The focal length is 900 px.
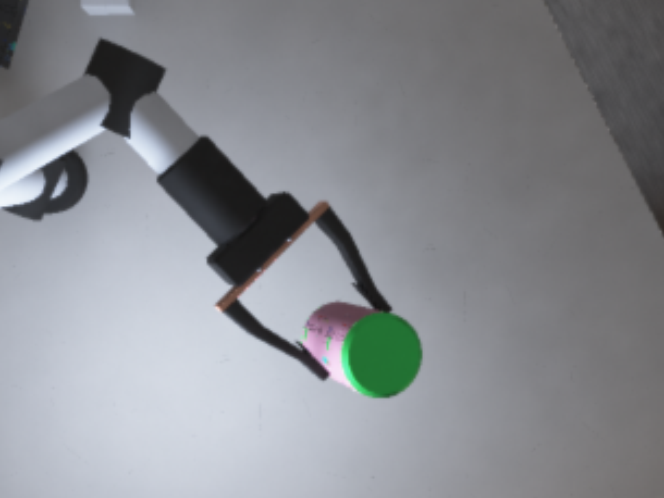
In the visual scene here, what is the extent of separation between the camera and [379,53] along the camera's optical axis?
956 mm

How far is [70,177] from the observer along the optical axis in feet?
2.971

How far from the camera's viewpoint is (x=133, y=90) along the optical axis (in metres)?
0.665

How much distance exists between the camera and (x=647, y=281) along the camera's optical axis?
1.005 m

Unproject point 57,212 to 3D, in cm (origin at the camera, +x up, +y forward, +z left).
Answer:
(3.9, 91.1, 28.3)

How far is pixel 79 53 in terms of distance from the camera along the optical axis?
36.57 inches

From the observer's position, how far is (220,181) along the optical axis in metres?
0.685

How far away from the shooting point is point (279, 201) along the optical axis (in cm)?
70.3

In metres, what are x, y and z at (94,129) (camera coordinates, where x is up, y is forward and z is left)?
(0.090, 0.659, 0.177)

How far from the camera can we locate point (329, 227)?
0.727 m

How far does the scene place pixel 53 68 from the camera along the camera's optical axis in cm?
92.8
